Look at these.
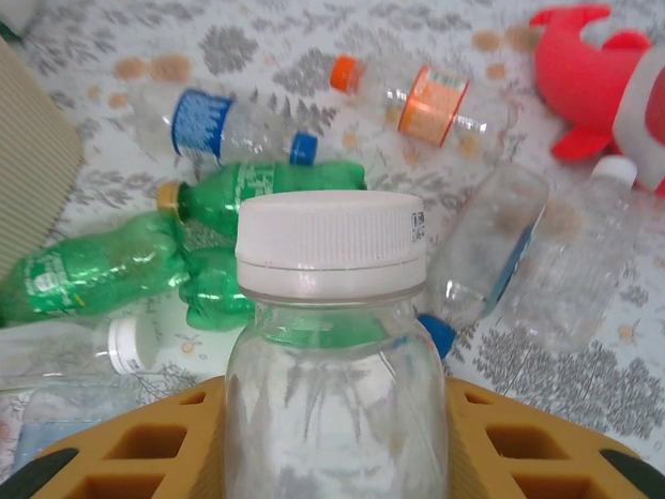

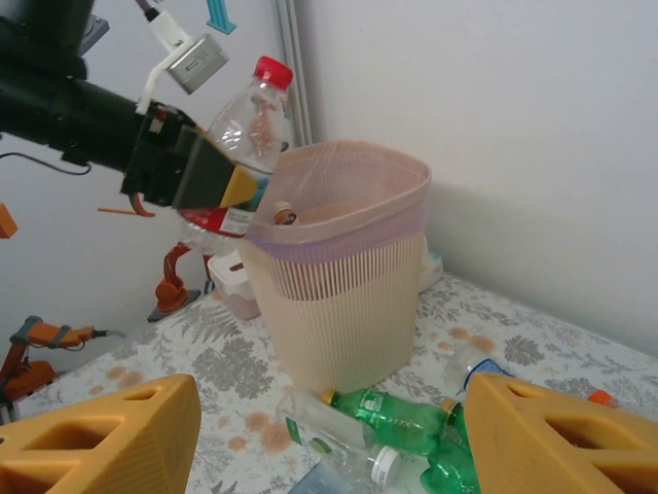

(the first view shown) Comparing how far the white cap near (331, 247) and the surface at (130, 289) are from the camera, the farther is the surface at (130, 289).
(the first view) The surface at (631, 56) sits 33.8 centimeters from the camera.
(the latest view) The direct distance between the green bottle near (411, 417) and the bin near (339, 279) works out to 19.5 centimeters.
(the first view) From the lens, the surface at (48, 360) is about 27.5 centimeters away.
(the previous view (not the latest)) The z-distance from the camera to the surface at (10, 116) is 29.0 centimeters.
